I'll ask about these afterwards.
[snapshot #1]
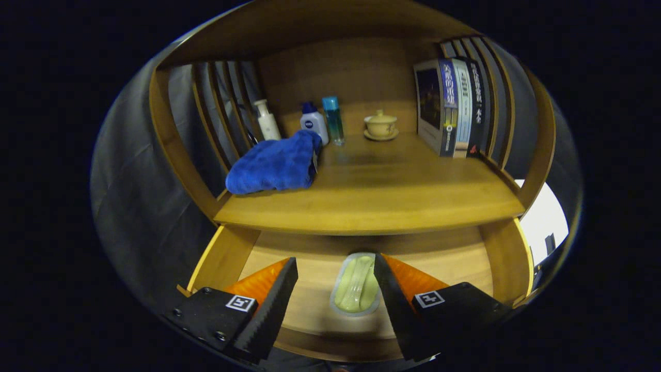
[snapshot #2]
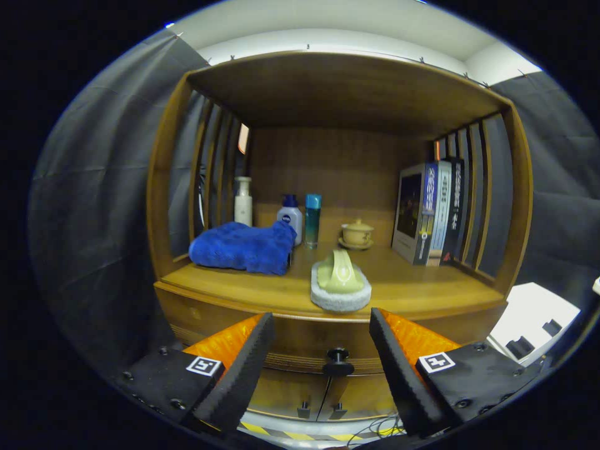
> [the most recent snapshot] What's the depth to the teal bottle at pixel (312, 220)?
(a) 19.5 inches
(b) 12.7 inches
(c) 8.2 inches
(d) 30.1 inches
a
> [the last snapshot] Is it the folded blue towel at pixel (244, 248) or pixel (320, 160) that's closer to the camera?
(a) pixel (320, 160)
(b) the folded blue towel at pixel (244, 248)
b
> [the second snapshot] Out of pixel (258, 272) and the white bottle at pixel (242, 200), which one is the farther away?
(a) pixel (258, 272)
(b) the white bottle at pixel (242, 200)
b
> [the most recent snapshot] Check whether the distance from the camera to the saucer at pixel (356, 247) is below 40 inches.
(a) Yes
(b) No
a
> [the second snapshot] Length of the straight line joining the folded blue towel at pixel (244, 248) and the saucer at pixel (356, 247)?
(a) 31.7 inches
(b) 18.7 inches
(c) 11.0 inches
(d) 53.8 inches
c
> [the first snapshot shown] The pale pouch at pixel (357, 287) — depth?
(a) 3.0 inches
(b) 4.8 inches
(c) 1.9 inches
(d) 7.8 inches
d
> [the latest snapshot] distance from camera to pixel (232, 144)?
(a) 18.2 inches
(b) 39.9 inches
a
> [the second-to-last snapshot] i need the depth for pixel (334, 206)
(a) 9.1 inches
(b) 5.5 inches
a
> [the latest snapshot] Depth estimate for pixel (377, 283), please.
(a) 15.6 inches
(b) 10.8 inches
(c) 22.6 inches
b
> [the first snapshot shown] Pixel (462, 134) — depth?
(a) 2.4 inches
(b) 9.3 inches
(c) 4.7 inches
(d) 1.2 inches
b
